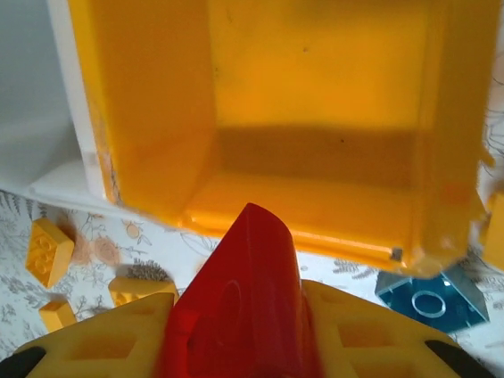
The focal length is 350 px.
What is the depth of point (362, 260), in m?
0.14
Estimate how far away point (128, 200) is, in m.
0.14
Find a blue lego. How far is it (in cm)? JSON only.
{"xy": [445, 302], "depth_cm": 14.9}
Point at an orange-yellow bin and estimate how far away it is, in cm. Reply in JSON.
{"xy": [325, 104], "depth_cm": 16.4}
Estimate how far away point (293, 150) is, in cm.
17.9
